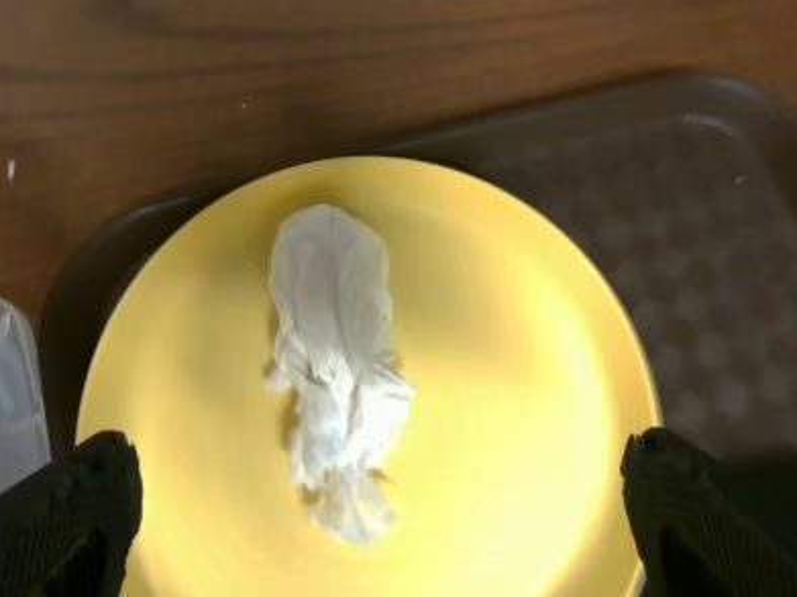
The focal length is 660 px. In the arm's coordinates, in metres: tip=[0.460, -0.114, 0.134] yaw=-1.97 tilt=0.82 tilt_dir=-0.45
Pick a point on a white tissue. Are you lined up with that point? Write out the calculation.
White tissue: at (335, 353)
Going straight down, the gripper lands at: (354, 472)
Error right in the picture ≈ -0.007 m
Error up in the picture ≈ 0.036 m
Picture right, in the arm's axes = (cos(yaw), sin(yaw)) = (cos(-1.97), sin(-1.97)) = (-0.389, -0.921)
Picture up, in the arm's axes = (-sin(yaw), cos(yaw)) = (0.921, -0.389)
Move = error right × picture right + error up × picture up = -0.007 × (-0.389, -0.921) + 0.036 × (0.921, -0.389) = (0.036, -0.008) m
Goal = tip + move = (0.460, -0.114) + (0.036, -0.008) = (0.496, -0.122) m
Length of the move = √(0.036² + (-0.008)²) = 0.037 m
Lined up (within 0.02 m)? 0.037 ≥ 0.02, so no
